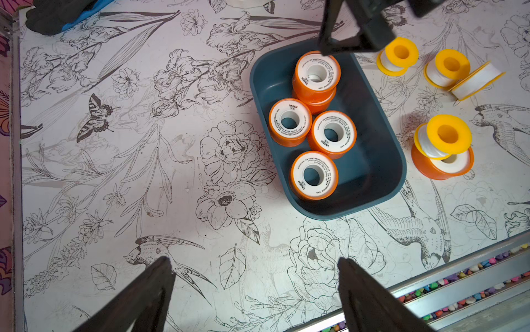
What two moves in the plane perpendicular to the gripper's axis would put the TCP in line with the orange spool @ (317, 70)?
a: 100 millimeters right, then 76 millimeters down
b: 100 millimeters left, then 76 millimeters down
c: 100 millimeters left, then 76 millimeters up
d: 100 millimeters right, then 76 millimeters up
d: 100 millimeters right, then 76 millimeters up
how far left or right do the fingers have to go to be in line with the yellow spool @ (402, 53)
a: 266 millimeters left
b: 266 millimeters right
b: 266 millimeters right
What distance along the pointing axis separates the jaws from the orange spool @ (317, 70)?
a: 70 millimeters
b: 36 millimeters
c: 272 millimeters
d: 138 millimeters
c: 272 millimeters
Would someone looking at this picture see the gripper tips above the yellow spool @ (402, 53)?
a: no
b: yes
a: no
